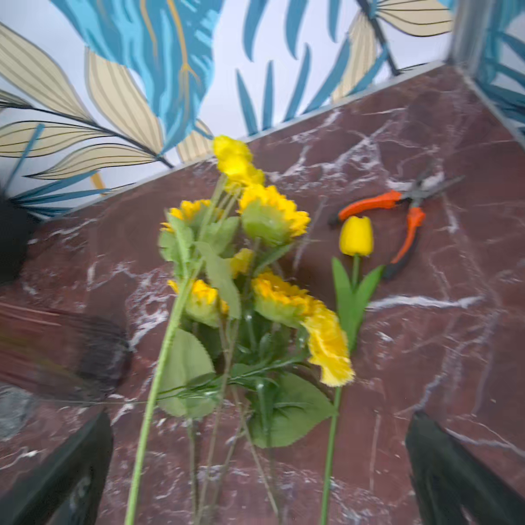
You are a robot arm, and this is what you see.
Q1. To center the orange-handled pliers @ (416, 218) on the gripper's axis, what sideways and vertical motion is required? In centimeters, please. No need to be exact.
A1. You'd move 18 centimeters to the right and 3 centimeters down.

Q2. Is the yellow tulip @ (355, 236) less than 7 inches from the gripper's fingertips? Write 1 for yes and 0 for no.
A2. 0

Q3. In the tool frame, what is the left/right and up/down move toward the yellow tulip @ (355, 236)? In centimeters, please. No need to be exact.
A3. The in-plane displacement from the gripper axis to the yellow tulip @ (355, 236) amounts to 11 centimeters to the right and 5 centimeters down.

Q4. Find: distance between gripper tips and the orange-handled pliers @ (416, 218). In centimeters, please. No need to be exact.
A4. 32 centimeters, roughly.

